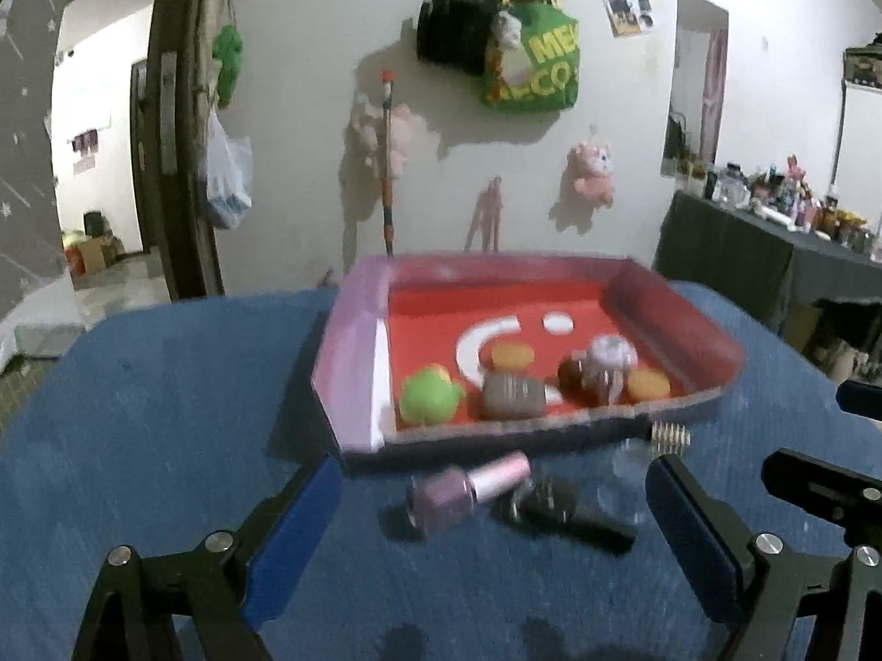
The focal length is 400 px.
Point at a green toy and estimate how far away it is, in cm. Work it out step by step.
Location: (430, 395)
Edges: (398, 404), (462, 388)
Span in pixels = √((462 - 398)² + (404 - 388)²) = 66 px
Physical span ≈ 4.7 cm
Depth = focal length · physical span / span in pixels = 400 · 4.7 / 66 = 28.5 cm
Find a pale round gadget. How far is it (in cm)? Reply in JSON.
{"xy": [612, 351], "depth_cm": 34.4}
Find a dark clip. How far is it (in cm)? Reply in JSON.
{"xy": [564, 507], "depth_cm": 21.2}
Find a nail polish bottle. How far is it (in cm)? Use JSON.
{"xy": [466, 492], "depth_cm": 20.7}
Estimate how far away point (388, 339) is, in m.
0.389
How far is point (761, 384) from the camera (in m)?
0.359
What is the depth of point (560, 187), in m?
1.424
